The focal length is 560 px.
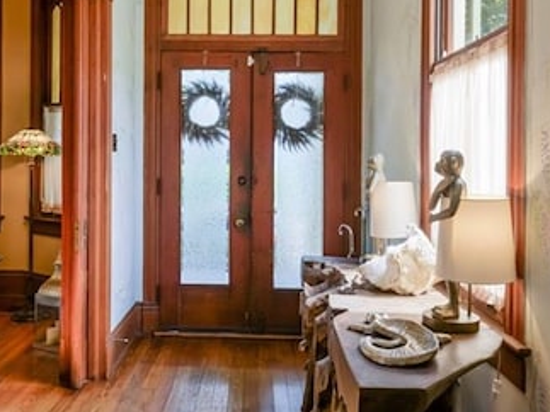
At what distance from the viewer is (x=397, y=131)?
3.51 m

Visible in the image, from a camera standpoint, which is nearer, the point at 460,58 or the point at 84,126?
the point at 460,58

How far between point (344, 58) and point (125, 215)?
2013 millimetres

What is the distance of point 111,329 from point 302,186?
5.69ft

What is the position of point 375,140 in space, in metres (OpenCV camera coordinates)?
(0.73, -0.49, 4.13)

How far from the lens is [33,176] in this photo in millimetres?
4895

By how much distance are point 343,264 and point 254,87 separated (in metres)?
1.61

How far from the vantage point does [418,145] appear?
9.97 feet

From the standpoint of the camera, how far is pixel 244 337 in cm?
433

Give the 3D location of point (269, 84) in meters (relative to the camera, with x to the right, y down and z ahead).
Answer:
(-0.05, -0.94, 4.20)

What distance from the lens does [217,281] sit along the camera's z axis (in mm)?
4368

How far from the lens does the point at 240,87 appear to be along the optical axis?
13.8 feet

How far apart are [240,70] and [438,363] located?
9.84 feet

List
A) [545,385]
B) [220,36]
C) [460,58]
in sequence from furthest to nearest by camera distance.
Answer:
[220,36], [460,58], [545,385]

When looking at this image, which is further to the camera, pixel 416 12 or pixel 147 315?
pixel 147 315

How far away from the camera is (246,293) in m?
4.36

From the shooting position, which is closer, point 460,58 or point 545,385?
point 545,385

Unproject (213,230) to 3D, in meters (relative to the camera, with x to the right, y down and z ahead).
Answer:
(-0.49, 0.18, 4.33)

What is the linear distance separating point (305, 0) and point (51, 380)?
3184mm

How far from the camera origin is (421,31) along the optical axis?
2931 mm

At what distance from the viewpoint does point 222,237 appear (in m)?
4.33

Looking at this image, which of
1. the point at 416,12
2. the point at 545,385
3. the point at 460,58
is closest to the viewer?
the point at 545,385

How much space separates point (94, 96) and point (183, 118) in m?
1.09
